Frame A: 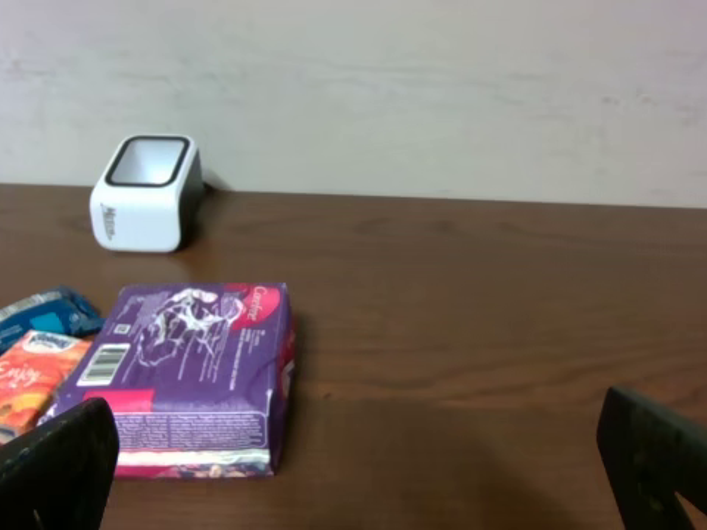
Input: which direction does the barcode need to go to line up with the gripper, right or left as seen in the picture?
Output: right
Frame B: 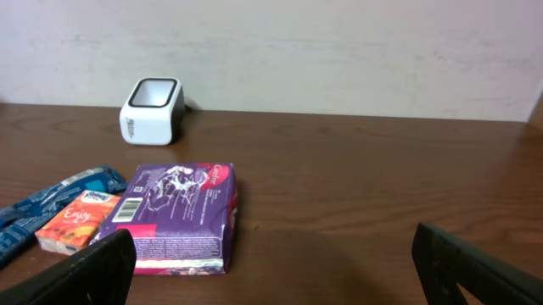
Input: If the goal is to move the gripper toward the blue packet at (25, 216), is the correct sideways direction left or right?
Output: left
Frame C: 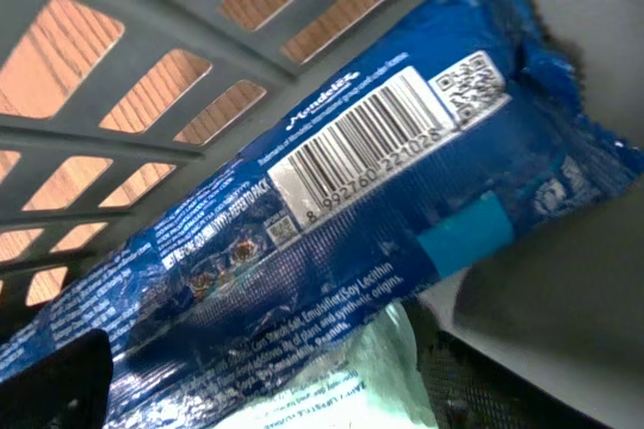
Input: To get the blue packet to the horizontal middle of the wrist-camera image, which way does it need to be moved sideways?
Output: left
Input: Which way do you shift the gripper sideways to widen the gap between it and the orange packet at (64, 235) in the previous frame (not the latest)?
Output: right
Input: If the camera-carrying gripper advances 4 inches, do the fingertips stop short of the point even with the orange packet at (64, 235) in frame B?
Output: yes
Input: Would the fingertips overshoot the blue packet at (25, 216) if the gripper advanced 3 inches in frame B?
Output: no
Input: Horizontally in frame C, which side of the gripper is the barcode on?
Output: right
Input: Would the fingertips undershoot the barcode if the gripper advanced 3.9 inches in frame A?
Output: yes
